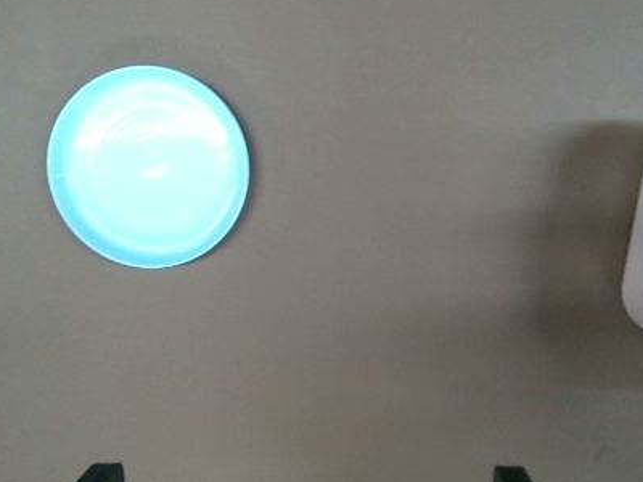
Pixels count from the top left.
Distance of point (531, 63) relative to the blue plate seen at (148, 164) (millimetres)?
369 mm
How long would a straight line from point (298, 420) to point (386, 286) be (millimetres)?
163 mm
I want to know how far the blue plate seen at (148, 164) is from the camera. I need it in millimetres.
589 mm
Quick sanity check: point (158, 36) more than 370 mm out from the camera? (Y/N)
Y
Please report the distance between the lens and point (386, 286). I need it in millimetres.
608 mm
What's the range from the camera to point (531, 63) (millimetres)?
579 mm
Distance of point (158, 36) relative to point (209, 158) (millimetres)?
120 mm
